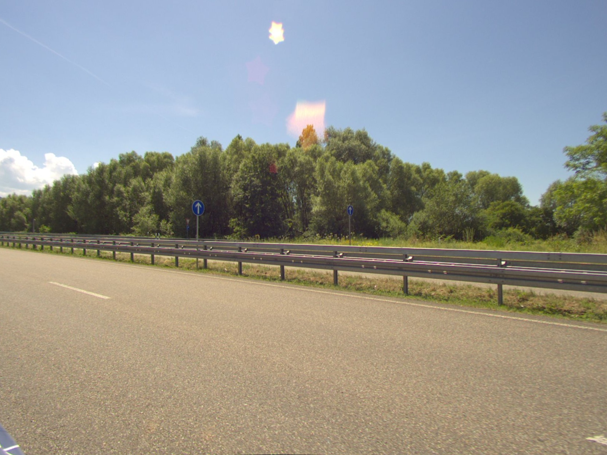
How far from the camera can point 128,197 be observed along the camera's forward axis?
59.2m

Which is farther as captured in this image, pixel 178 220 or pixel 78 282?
pixel 178 220

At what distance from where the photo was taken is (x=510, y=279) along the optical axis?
7424 mm

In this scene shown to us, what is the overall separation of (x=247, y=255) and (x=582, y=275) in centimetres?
844

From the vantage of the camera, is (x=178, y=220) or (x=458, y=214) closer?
(x=458, y=214)

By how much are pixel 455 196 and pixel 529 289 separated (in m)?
37.9

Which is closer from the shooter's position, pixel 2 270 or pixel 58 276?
pixel 58 276

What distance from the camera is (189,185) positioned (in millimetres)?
48088

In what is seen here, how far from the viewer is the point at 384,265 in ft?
30.1

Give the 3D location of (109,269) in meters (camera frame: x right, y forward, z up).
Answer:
(-7.30, 13.79, -1.52)

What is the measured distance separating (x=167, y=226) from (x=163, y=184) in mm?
8833

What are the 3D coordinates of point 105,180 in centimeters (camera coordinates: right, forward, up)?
(-3245, 6023, 750)

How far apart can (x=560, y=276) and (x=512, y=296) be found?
4.20 feet

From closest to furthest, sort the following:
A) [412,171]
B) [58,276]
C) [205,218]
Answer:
1. [58,276]
2. [205,218]
3. [412,171]

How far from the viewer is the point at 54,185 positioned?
70.3 metres

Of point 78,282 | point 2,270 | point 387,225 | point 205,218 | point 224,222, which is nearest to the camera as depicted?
point 78,282

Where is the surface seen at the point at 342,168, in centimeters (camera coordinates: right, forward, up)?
(436, 4354, 658)

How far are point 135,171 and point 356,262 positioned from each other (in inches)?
2542

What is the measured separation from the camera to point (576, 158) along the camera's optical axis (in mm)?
22728

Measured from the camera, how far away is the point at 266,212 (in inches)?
1696

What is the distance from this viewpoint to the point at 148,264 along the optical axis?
652 inches

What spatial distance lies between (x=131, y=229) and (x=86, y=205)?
35.8ft

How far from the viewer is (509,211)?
172 ft
